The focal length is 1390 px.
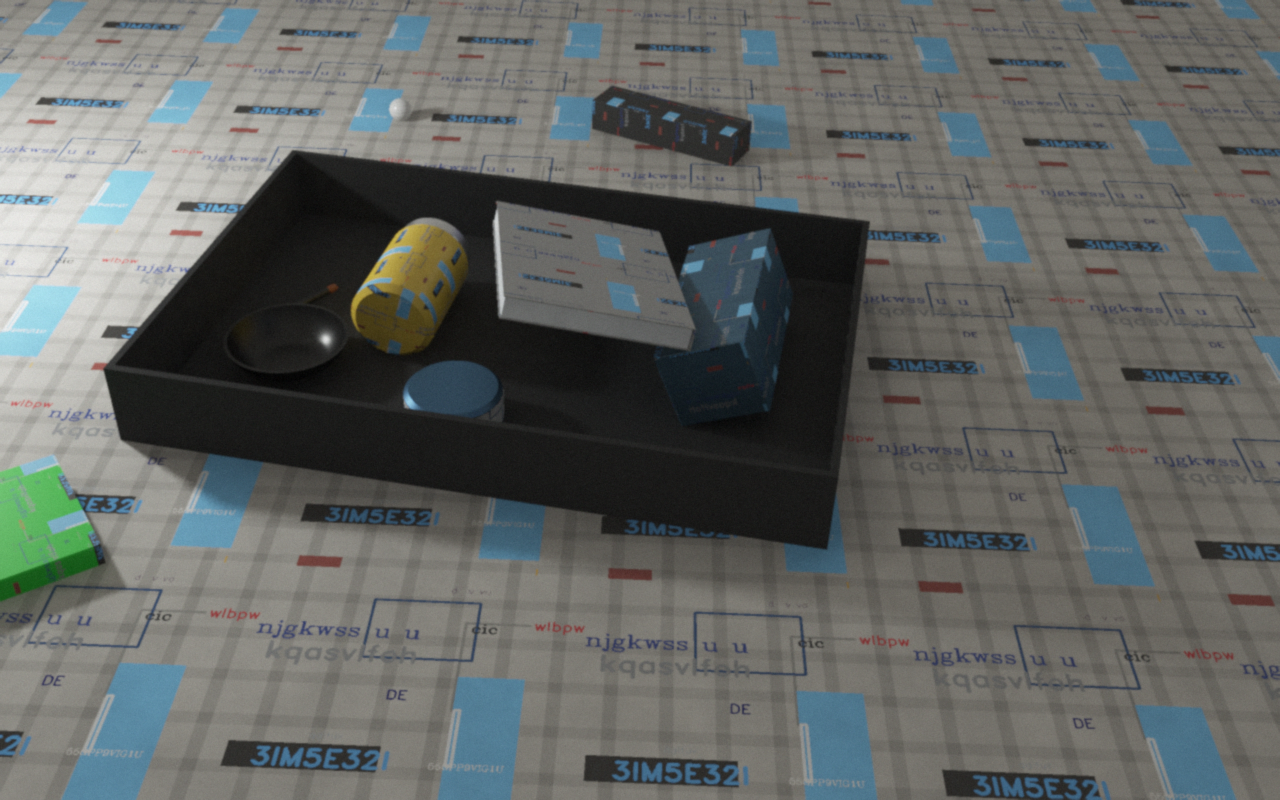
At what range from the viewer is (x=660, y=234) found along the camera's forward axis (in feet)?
4.647

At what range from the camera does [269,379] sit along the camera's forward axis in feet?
4.009

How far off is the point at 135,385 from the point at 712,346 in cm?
47.5

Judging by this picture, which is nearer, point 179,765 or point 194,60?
point 179,765

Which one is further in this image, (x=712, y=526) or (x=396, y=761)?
(x=712, y=526)

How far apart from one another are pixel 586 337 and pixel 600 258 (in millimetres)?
93

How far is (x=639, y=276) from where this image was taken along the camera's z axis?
4.066 ft

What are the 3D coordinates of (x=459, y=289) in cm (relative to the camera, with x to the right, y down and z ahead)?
(-17.4, -10.6, 133.6)

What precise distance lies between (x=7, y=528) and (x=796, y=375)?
0.675 m

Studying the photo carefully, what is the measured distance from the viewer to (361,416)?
111.1 centimetres

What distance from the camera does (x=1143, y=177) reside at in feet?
5.328

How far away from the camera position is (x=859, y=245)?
4.528ft

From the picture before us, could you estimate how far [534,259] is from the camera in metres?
1.215

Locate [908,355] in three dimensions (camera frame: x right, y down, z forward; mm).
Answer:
(255, -42, 1318)

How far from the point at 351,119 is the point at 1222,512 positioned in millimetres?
1072

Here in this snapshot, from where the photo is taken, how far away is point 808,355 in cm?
130.7

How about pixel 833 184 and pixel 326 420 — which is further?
pixel 833 184
